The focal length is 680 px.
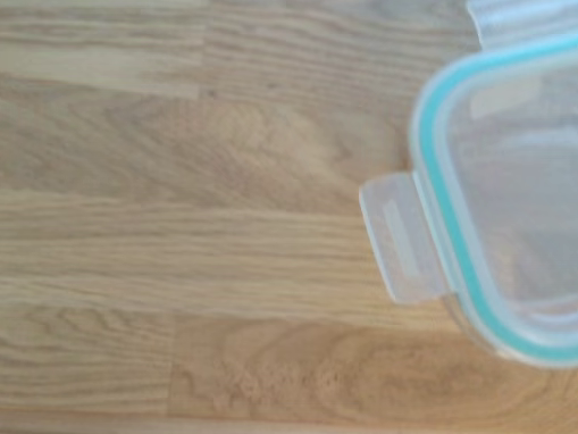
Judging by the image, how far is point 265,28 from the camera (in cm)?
32.5

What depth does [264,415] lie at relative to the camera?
292mm

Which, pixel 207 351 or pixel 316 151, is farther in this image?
pixel 316 151

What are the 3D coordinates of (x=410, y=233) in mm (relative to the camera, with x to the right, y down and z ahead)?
(56, 8, 312)

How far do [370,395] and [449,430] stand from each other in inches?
1.48

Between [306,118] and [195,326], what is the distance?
108mm

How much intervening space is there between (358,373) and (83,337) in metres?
0.12

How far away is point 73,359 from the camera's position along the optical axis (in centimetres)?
28.9

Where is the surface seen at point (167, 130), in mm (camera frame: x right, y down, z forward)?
(-55, -39, 311)

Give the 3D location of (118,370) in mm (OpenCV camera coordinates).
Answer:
(-73, 66, 290)

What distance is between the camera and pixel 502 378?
30.4 centimetres

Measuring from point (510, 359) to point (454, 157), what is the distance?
0.315ft

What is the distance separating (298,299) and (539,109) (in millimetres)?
148

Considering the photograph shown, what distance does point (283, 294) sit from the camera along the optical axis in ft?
0.99

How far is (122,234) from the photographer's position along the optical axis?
0.986 ft

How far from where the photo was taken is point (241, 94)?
12.50 inches

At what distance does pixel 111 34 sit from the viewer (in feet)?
1.04

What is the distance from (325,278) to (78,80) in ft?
0.47

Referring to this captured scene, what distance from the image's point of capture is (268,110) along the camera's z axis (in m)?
0.32
